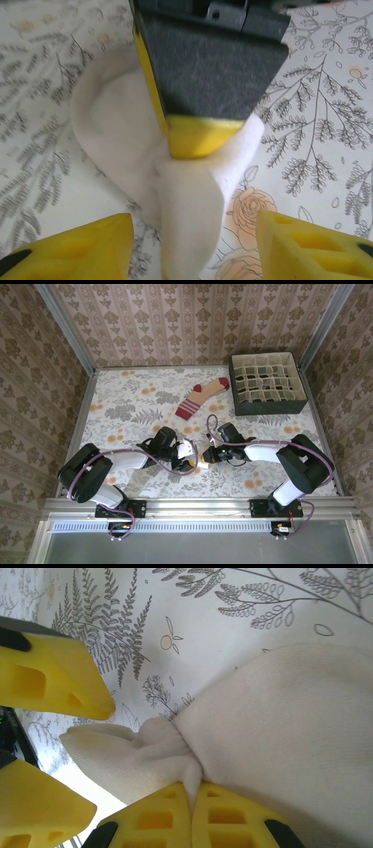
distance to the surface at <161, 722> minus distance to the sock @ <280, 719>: 0.04 meters
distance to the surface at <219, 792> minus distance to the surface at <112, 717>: -0.08 meters
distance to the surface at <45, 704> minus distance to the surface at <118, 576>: -0.06 meters
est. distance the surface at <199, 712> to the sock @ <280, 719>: 0.03 meters
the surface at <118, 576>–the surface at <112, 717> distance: 0.10 meters
